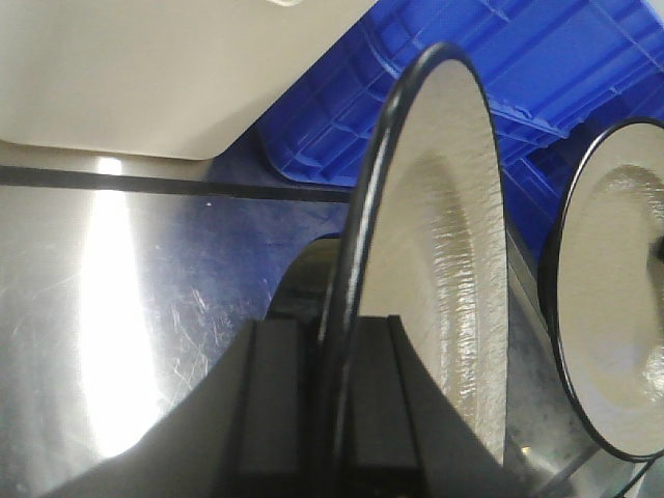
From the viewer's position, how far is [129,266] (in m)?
0.38

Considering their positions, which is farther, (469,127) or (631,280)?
(631,280)

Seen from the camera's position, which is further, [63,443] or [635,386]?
[635,386]

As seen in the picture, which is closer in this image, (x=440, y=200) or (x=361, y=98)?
(x=440, y=200)

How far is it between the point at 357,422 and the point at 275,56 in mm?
315

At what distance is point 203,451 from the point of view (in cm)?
7.0

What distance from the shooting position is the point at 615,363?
38.0 centimetres

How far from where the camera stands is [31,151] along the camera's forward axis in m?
0.37

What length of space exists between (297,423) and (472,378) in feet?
0.57

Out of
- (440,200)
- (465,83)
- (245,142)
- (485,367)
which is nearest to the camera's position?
(465,83)

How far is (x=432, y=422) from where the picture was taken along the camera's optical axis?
78 mm

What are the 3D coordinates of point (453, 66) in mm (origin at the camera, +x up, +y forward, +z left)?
(48, 157, -40)

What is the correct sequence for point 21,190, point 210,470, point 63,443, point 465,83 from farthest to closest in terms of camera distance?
point 21,190
point 63,443
point 465,83
point 210,470

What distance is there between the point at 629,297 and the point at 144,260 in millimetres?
366

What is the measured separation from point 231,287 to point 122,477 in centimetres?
36.5

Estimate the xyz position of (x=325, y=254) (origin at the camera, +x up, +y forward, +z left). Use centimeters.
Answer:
(-0.9, 15.3, -0.1)

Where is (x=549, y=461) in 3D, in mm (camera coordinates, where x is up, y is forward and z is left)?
(-261, 570, -250)

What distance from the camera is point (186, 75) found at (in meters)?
0.34

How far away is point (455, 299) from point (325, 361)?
0.15 meters

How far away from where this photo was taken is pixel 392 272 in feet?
0.60

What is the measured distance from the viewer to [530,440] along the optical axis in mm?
570

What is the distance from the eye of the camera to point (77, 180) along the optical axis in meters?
0.38

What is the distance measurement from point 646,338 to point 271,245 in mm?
316
